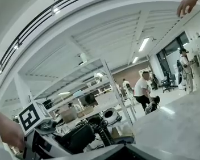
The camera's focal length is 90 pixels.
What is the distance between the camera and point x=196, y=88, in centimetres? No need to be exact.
180 centimetres
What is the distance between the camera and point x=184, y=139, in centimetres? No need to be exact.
13 centimetres
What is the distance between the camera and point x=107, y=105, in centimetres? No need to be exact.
140 centimetres
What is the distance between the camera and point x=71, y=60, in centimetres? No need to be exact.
340 centimetres
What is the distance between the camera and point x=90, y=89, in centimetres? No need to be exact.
153 centimetres
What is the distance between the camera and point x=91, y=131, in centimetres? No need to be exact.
20 centimetres
